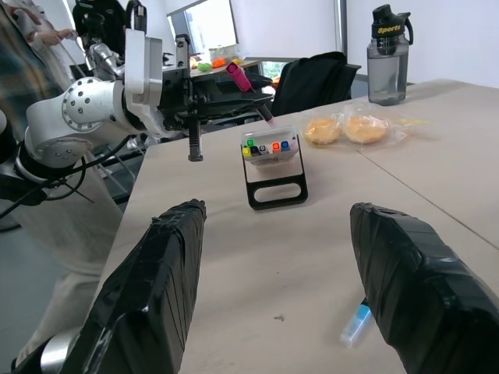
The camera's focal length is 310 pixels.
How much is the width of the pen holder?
It measures about 0.079m.
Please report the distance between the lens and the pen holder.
Depth: 0.383m.
